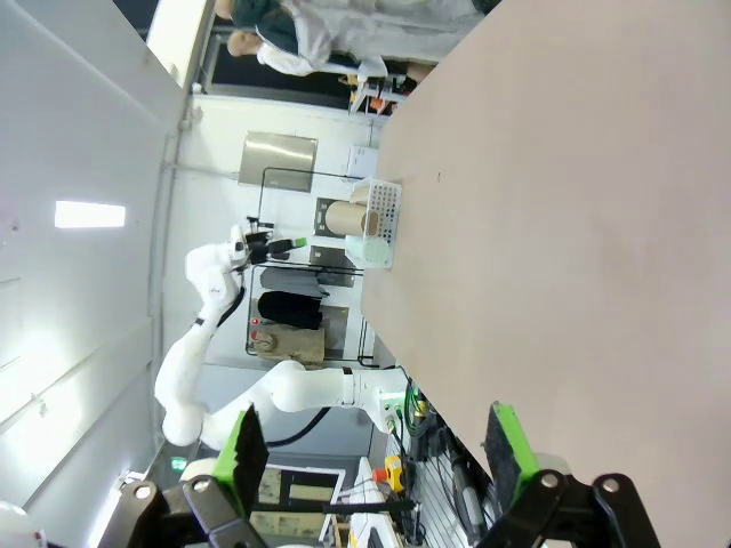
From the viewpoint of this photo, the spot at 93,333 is 2.45 metres away.
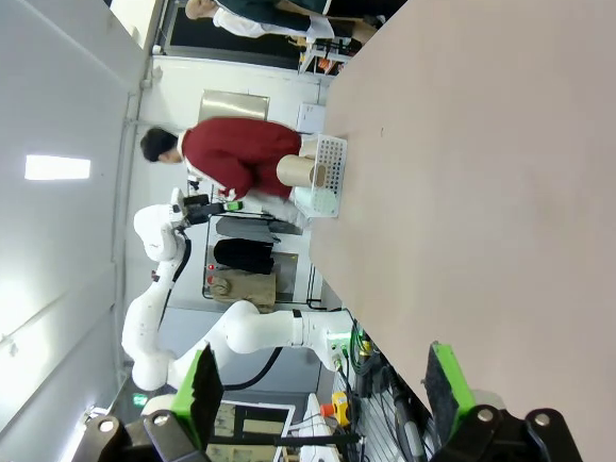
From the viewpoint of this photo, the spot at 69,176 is 2.55 metres away.
